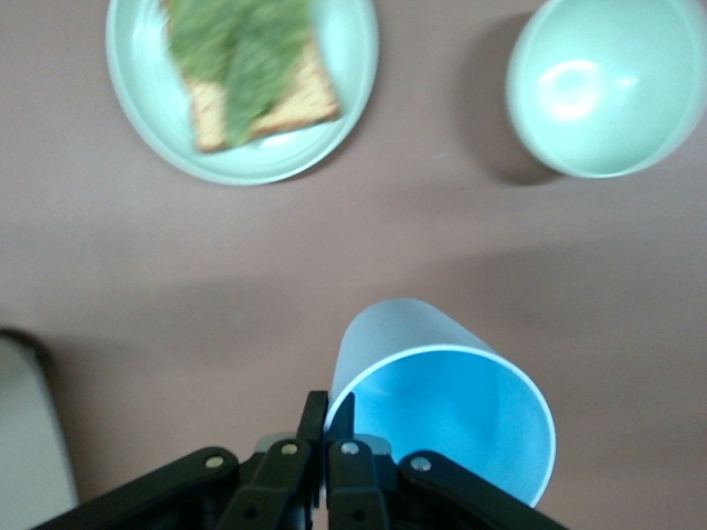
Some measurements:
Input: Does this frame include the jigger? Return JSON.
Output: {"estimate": false}
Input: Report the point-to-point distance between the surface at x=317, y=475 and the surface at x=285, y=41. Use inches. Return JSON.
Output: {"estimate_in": 11.7}
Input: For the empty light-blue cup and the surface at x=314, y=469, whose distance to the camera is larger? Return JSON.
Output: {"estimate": "empty light-blue cup"}
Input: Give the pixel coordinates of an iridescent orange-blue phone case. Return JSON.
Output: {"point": null}
